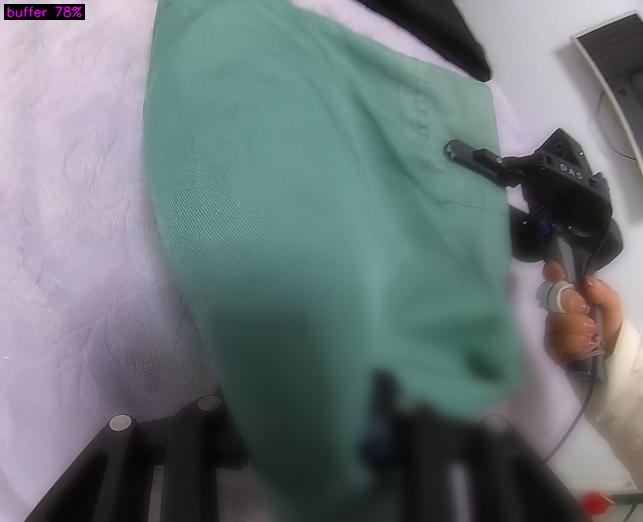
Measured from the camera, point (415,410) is seven centimetres away.
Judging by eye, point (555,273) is nineteen centimetres from the camera.
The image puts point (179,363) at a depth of twelve centimetres.
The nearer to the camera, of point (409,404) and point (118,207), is point (409,404).
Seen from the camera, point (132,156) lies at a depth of thirteen centimetres.
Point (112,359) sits ten centimetres from the camera.
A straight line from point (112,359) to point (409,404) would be twelve centimetres long.
